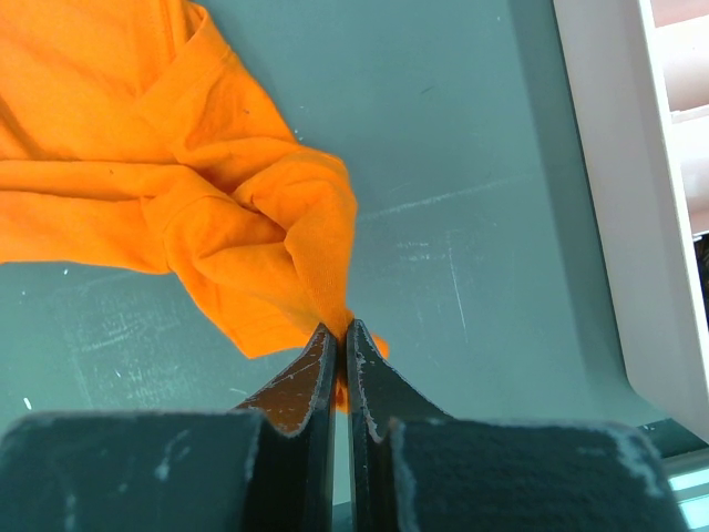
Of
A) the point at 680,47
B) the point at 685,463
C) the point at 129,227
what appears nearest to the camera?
the point at 129,227

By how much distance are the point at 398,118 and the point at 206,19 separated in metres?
0.12

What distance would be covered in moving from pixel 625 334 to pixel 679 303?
7.1 centimetres

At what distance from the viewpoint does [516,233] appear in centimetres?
27.5

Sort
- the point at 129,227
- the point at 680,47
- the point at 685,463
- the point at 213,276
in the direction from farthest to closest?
the point at 685,463 → the point at 680,47 → the point at 129,227 → the point at 213,276

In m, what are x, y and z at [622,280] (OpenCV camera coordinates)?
(0.160, 0.007, 0.258)

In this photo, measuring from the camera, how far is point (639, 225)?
0.739 ft

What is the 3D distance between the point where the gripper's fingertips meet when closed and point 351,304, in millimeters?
129

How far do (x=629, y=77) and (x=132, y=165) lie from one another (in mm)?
266

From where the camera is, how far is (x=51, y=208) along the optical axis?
0.795 feet

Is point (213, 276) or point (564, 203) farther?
point (564, 203)

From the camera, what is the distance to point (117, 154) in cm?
25.7

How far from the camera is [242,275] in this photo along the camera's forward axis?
20.6cm

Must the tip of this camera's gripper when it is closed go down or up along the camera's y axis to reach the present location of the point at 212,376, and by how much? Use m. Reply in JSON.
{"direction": "down", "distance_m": 0.049}

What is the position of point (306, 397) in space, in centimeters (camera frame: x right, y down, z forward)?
(-0.9, 2.5, 8.3)

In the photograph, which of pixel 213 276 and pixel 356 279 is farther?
pixel 356 279

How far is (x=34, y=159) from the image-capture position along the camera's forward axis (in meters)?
0.26

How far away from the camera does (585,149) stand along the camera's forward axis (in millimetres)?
264

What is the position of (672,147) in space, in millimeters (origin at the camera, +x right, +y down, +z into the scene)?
(141, -54, 190)

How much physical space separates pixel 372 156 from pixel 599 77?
0.428 ft

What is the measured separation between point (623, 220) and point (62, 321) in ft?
1.13

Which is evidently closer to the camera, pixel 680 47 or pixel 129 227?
pixel 129 227

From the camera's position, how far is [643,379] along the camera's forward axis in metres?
0.26

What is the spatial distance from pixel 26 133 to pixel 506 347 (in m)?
0.32

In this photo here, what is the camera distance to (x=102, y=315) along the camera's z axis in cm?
27.4

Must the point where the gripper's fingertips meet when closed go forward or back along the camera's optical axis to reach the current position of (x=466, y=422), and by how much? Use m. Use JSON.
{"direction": "back", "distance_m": 0.115}

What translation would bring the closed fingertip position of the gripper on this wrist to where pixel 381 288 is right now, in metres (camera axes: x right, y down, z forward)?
(0.021, -0.008, 0.128)
